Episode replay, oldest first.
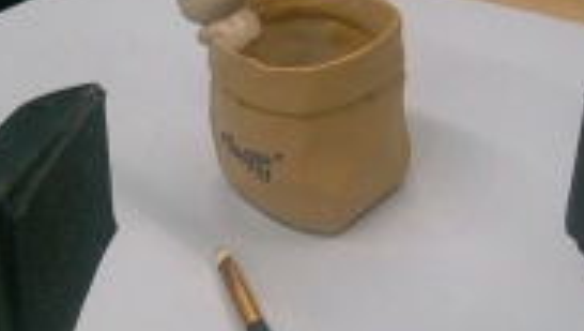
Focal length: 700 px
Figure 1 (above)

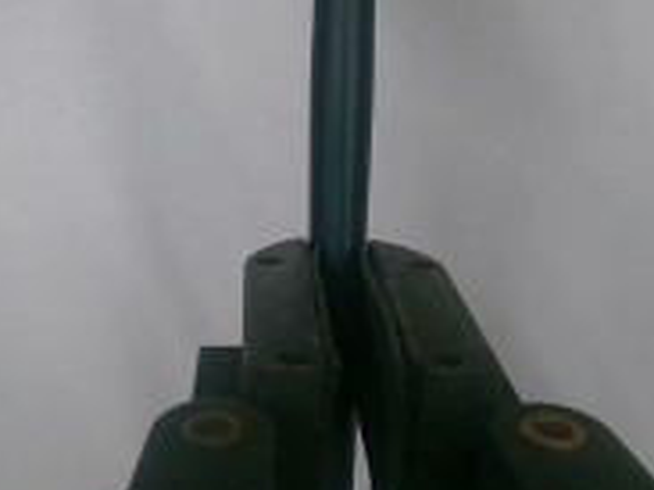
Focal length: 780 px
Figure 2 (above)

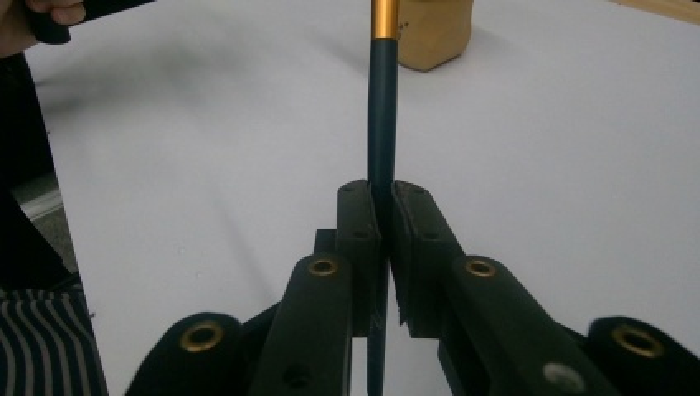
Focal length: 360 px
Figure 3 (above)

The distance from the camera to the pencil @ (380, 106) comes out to 9 cm.
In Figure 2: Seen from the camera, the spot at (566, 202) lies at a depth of 17 cm.
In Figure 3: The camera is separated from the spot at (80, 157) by 27 cm.
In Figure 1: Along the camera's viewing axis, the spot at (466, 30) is 40 cm out.
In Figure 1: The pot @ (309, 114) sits 24 cm from the camera.
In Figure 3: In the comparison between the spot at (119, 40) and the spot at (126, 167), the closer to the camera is the spot at (126, 167).
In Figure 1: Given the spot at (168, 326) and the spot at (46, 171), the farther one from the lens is the spot at (168, 326).
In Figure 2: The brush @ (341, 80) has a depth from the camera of 9 cm.
